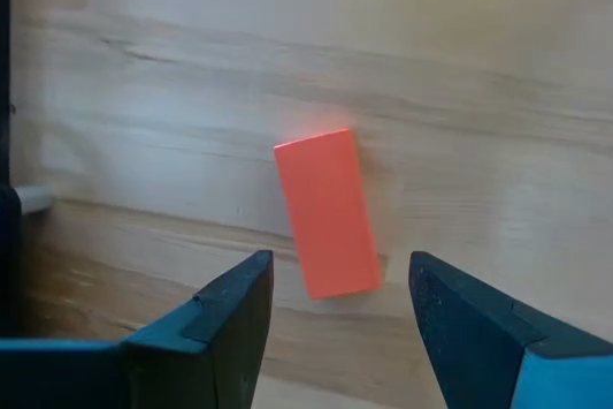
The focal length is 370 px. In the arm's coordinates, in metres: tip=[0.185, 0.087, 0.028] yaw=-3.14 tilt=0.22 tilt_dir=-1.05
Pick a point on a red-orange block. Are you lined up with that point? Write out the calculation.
Red-orange block: at (329, 213)
Going straight down, the gripper lands at: (350, 244)
Gap right in the picture ≈ -0.007 m
Gap up in the picture ≈ 0.011 m
Picture right, in the arm's axes = (cos(yaw), sin(yaw)) = (cos(-3.14), sin(-3.14)) = (-1.000, -0.002)
Picture up, in the arm's axes = (-sin(yaw), cos(yaw)) = (0.002, -1.000)
Move = gap right × picture right + gap up × picture up = -0.007 × (-1.000, -0.002) + 0.011 × (0.002, -1.000) = (0.007, -0.011) m
Goal = tip + move = (0.185, 0.087) + (0.007, -0.011) = (0.192, 0.076) m
Length of the move = √(0.007² + (-0.011)²) = 0.013 m
Lined up (within 0.02 m)? 0.013 < 0.02, so yes
